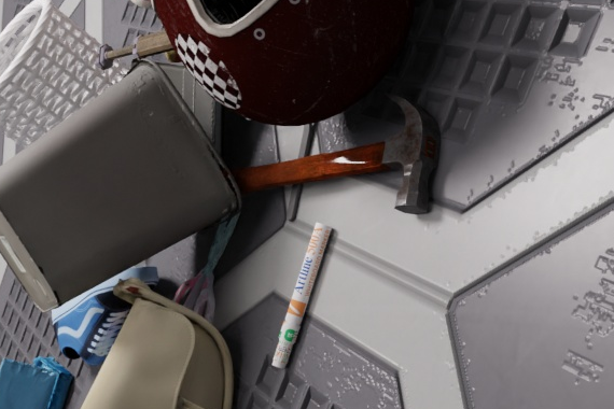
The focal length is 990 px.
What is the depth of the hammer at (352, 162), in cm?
96.9
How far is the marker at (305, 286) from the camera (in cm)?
96.1
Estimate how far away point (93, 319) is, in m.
1.223
